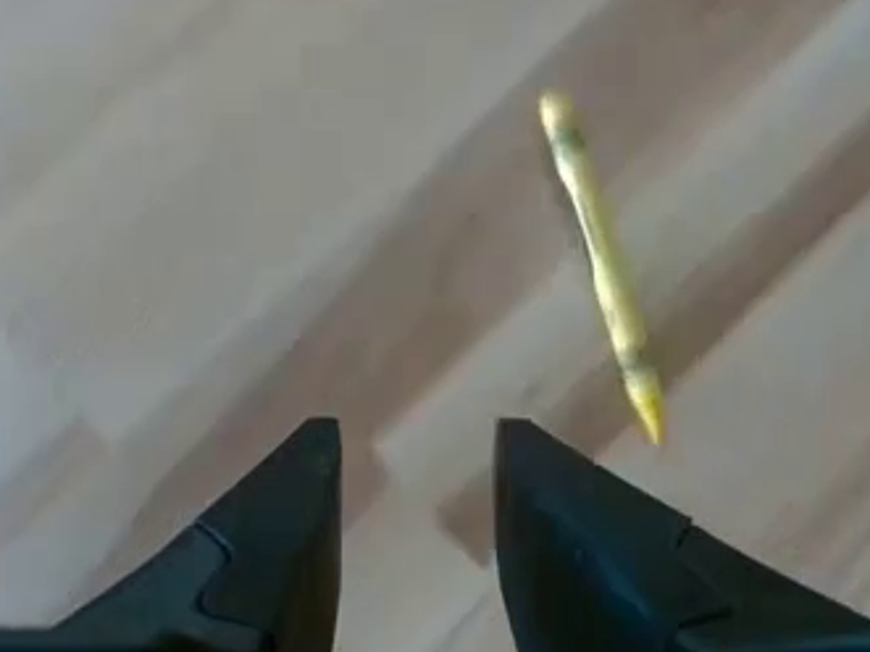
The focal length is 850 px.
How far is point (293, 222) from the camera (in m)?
0.220
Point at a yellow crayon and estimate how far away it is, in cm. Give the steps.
Pixel: (618, 308)
Edge pixels: (551, 92), (661, 443)
Size in the image = √((661 - 551)² + (443 - 92)²) = 368 px
Real size ≈ 9.8 cm
Distance = focal length × real size / size in the image = 850 × 9.8 / 368 = 22.6 cm
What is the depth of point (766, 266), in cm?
22.9
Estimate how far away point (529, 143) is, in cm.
22.5
